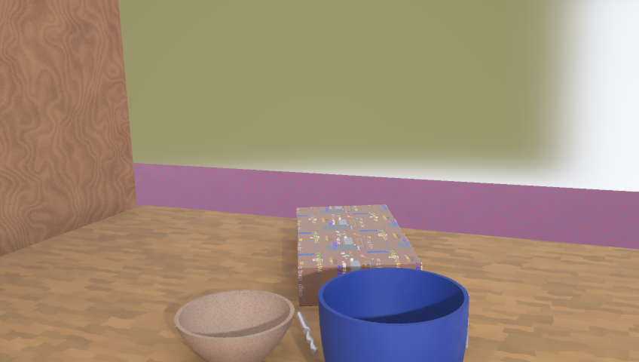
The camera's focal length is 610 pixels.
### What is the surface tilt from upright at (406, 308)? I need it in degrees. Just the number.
5

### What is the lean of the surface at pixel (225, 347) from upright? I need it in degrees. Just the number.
22

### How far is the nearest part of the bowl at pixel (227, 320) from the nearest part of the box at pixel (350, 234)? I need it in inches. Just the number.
2

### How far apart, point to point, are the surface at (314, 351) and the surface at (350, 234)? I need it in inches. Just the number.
7

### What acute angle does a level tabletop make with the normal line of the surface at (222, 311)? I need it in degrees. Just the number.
32

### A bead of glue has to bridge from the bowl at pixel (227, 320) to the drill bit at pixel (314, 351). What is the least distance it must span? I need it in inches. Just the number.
1

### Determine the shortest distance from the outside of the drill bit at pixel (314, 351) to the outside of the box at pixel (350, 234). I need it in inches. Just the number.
1

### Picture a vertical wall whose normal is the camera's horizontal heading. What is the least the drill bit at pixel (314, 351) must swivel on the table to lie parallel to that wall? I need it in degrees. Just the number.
78

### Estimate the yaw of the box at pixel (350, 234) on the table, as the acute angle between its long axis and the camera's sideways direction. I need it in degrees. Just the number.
87

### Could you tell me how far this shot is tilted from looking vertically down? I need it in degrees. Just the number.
78

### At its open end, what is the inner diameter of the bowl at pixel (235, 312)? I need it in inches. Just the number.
3

